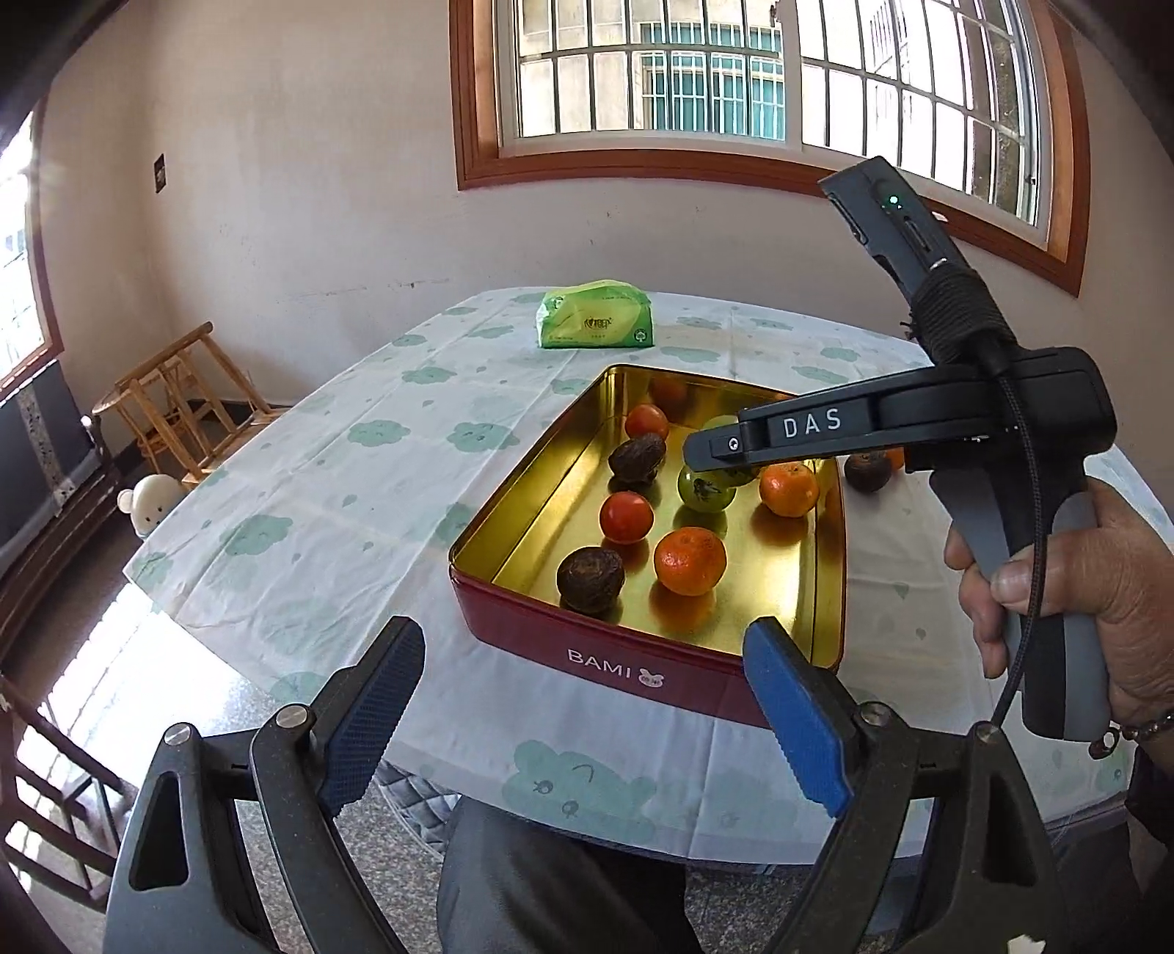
Which has the larger depth value, the green tissue pack seen at x=605, y=312 or the dark wrinkled fruit seen at x=588, y=577?

The green tissue pack.

I'm curious how wide the tangerine seen at x=690, y=558 is.

37 mm.

